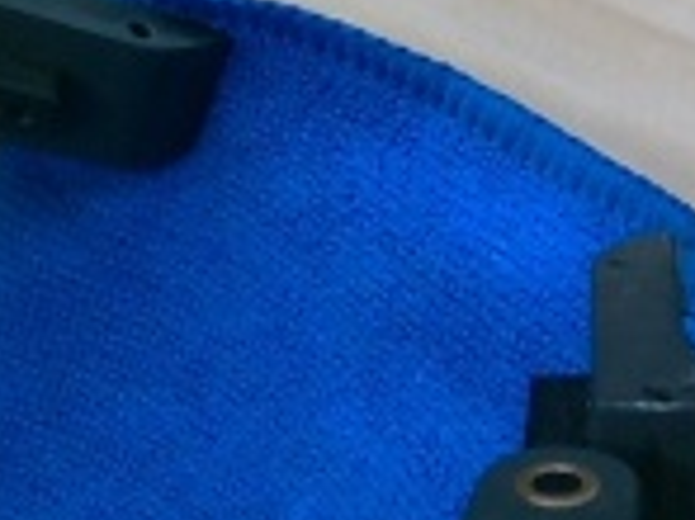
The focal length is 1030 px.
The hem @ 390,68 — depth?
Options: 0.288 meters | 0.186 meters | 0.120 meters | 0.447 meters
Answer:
0.120 meters
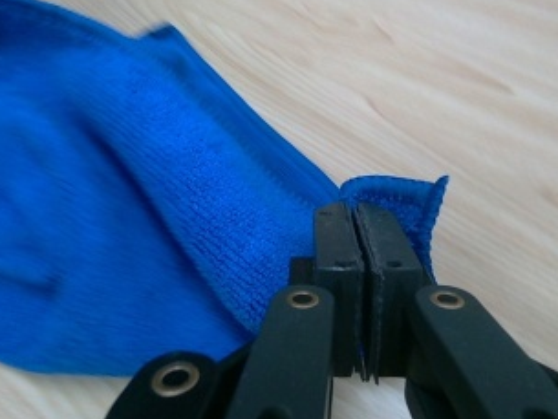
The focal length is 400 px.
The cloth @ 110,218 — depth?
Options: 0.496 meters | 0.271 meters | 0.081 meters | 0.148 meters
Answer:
0.148 meters
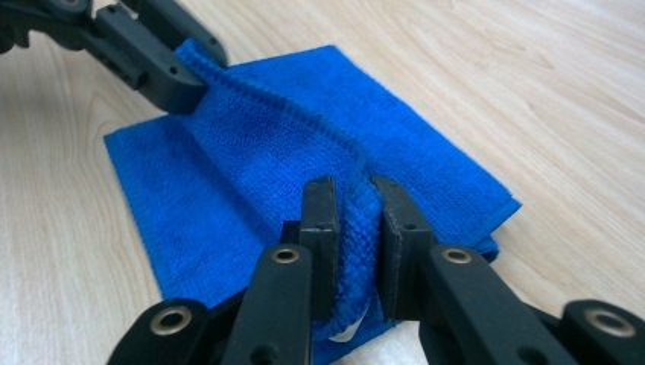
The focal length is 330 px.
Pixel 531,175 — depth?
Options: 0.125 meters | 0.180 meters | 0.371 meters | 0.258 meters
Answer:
0.180 meters
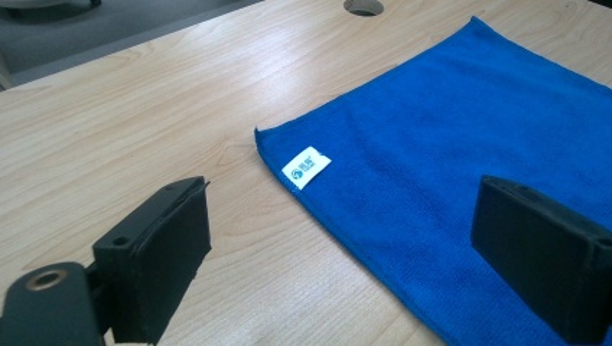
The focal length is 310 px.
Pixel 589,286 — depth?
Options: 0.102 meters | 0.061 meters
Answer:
0.061 meters
